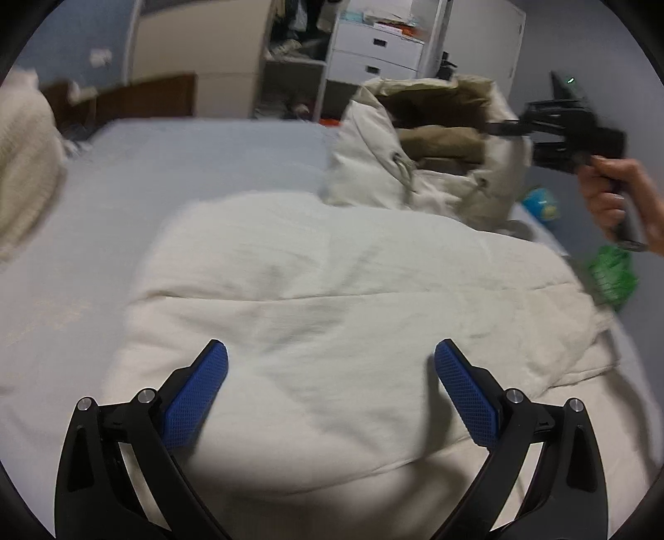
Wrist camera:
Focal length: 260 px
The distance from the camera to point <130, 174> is 36.2 cm.
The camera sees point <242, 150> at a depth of 48.8 cm.
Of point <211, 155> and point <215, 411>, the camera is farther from point <211, 155>.
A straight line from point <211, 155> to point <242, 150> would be 7.0 cm long.
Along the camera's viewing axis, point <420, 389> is 10.9 cm out.
